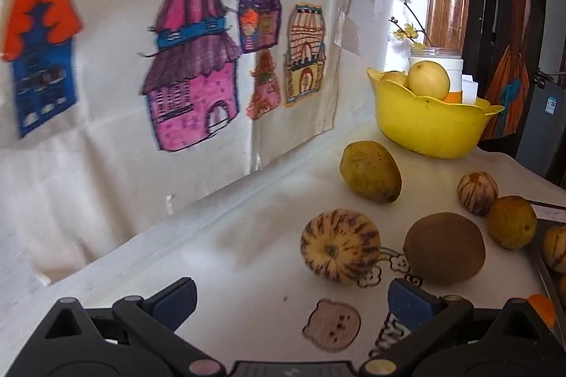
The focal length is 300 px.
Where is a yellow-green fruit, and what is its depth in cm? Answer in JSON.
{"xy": [369, 169], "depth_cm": 27.4}
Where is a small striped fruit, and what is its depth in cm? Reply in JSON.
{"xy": [340, 242], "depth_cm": 17.9}
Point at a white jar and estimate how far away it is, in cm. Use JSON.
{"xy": [447, 57], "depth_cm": 32.9}
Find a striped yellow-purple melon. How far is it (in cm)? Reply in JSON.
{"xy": [477, 189], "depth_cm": 27.6}
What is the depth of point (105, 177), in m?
0.14
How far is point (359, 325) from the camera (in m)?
0.17
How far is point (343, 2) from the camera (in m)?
0.29
